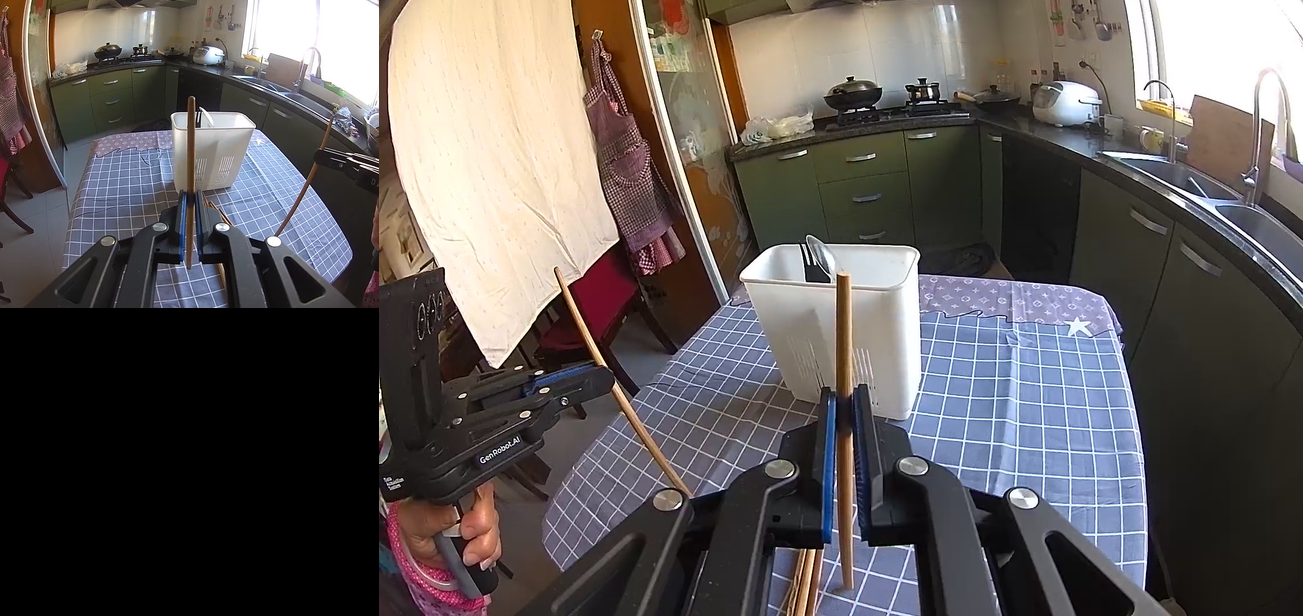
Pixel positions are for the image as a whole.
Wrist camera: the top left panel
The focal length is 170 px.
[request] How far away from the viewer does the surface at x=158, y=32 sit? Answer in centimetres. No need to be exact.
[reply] 180 cm
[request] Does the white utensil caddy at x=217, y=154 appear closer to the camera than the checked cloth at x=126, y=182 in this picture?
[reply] yes
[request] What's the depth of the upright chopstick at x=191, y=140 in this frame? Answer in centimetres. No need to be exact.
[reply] 12 cm
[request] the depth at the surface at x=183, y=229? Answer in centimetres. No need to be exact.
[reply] 8 cm
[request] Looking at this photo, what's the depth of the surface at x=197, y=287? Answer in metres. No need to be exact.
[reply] 0.19 m
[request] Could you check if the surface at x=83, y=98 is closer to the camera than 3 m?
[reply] yes
